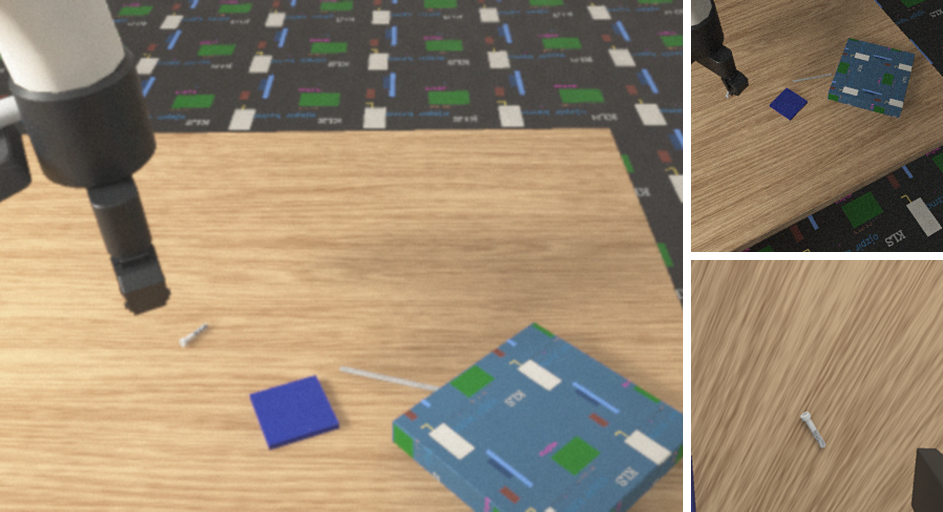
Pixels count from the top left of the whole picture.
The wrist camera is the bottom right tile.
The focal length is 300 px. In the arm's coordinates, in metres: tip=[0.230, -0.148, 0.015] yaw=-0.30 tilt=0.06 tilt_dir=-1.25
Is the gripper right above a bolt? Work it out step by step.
Bolt: pixel (812, 428)
Going straight down, the gripper lands at: (789, 382)
Error right in the picture ≈ 0.014 m
Error up in the picture ≈ -0.029 m
Picture right, in the arm's axes = (cos(yaw), sin(yaw)) = (cos(-0.30), sin(-0.30)) = (0.955, -0.296)
Picture up, in the arm's axes = (-sin(yaw), cos(yaw)) = (0.296, 0.955)
Move = error right × picture right + error up × picture up = 0.014 × (0.955, -0.296) + (-0.029) × (0.296, 0.955) = (0.005, -0.032) m
New position = tip + move = (0.230, -0.148) + (0.005, -0.032) = (0.235, -0.180) m
Distance to move = √(0.005² + (-0.032)²) = 0.032 m
Lined up (within 0.02 m)? 0.032 ≥ 0.02, so no
